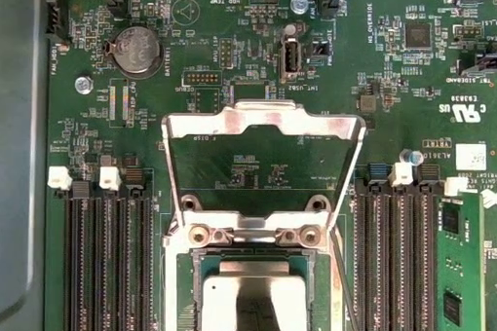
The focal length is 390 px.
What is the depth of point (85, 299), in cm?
16.4
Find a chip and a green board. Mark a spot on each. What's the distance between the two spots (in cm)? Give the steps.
Chip: at (417, 32), depth ≈ 16.8 cm
Green board: at (395, 40), depth ≈ 16.8 cm
Offset across the image ≈ 1.0 cm
Depth offset = 16.8 − 16.8 = 0.0 cm
Total distance = √(offset across the image² + depth offset²) = √(1.0² + 0.0²) = 1.0 cm
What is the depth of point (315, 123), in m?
0.117
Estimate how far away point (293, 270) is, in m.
0.160
